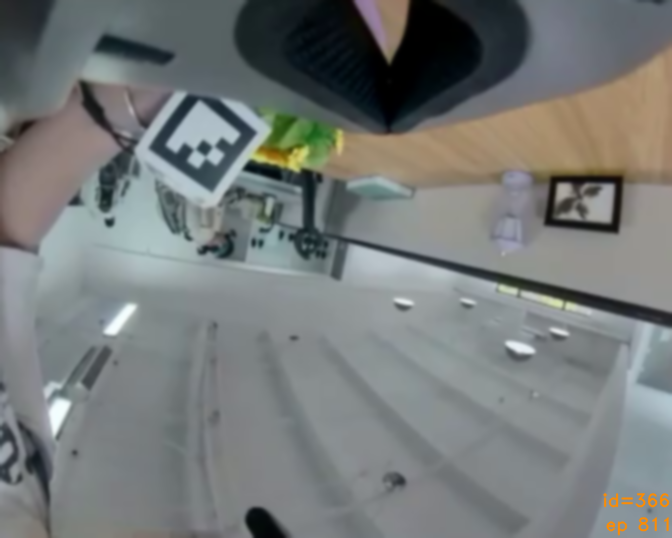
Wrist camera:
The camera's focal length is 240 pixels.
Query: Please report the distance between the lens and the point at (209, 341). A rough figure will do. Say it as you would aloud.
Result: four thousand four hundred thirty-three millimetres
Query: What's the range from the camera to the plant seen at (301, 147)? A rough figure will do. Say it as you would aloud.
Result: two hundred eighty-four millimetres
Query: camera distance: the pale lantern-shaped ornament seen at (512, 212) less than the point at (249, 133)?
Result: no
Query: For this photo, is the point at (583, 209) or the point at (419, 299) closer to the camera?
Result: the point at (583, 209)
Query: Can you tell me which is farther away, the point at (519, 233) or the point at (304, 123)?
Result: the point at (519, 233)
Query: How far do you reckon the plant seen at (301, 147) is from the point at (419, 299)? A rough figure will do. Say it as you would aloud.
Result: six thousand five hundred forty-seven millimetres
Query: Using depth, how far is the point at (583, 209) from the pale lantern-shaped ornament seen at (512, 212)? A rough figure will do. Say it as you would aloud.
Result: one hundred fifty-six millimetres
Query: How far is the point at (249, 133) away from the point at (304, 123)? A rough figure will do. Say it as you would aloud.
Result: one hundred forty-nine millimetres
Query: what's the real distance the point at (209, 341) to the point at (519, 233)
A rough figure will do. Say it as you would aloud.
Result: five thousand eighty-four millimetres
